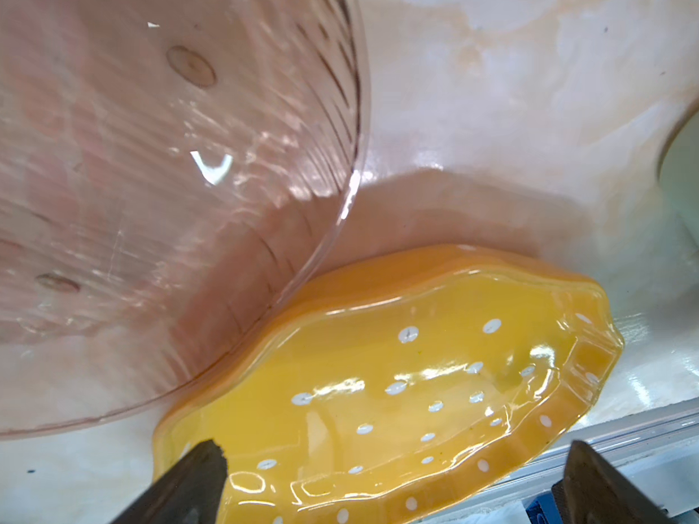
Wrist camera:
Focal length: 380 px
Q: Are the gripper fingertips closer than 40 millimeters to the yellow dotted plate at pixel (387,398)? Yes or no?
A: no
